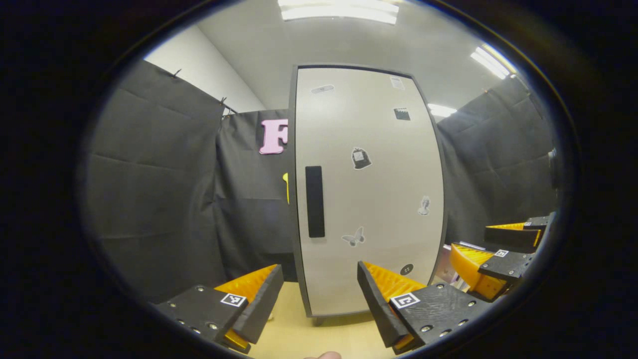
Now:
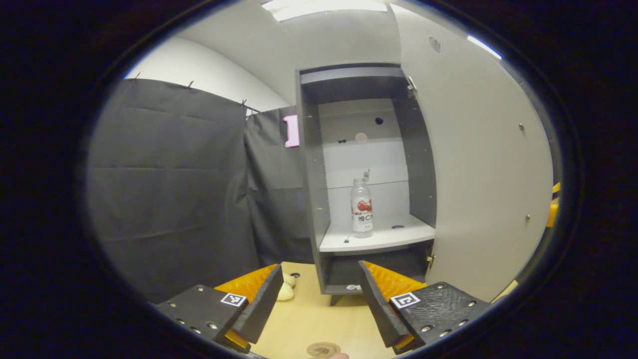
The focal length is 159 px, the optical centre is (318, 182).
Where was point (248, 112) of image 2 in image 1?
[225, 112]
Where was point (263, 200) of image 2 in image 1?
[231, 209]
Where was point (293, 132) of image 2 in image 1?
[271, 138]
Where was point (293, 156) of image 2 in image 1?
[267, 164]
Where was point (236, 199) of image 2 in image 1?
[201, 206]
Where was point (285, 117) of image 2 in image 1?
[263, 121]
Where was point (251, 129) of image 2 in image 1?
[226, 130]
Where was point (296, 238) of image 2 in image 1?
[267, 253]
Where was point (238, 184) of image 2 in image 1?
[204, 189]
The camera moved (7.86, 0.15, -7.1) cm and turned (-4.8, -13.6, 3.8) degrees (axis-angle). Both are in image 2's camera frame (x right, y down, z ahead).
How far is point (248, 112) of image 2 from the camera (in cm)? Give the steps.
Match in image 1: (225, 112)
Lens distortion: too large to triangulate
Estimated depth ≈ 136.3 cm
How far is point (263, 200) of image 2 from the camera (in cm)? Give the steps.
Match in image 1: (231, 209)
Lens distortion: too large to triangulate
Estimated depth ≈ 113.7 cm
